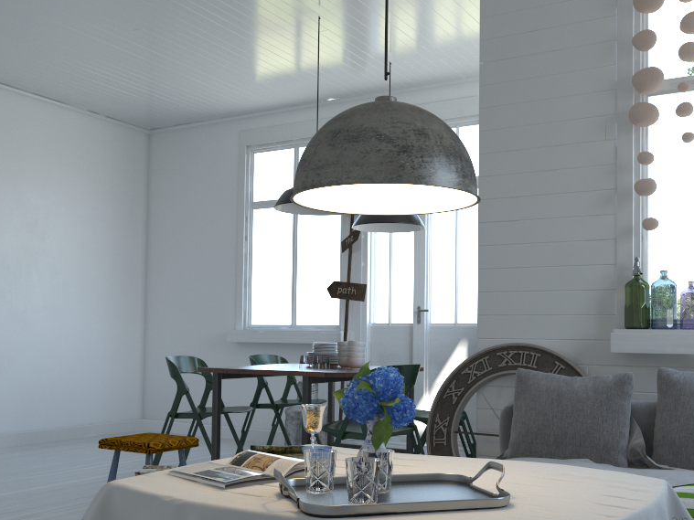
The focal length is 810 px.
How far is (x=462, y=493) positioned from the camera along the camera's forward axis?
226 cm

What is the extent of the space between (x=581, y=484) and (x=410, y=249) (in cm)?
576

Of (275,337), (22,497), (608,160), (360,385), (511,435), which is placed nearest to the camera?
(360,385)

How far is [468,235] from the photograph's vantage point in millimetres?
7855

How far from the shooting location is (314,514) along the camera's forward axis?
1958 millimetres

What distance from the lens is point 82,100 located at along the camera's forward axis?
8.82 metres

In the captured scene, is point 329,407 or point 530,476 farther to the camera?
point 329,407

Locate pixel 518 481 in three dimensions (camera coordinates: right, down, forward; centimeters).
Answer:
(54, 69, 250)

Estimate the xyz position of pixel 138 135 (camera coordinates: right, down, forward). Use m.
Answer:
(-2.53, -1.50, 9.92)

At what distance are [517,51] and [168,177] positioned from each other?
5662 millimetres

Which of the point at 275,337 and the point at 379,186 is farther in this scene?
the point at 275,337

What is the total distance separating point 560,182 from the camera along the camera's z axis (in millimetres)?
4983

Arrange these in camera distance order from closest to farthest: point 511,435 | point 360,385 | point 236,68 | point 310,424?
point 360,385
point 310,424
point 511,435
point 236,68

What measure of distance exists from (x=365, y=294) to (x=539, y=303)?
3289 millimetres

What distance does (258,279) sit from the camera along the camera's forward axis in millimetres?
9099

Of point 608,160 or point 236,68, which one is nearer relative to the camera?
point 608,160

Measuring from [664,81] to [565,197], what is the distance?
85 cm

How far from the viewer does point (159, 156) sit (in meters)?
9.95

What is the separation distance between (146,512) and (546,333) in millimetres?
3254

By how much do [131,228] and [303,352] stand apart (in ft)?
9.05

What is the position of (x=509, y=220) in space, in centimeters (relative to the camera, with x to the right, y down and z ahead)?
(102, -24, 513)

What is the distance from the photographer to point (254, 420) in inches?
350

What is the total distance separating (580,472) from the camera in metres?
2.69
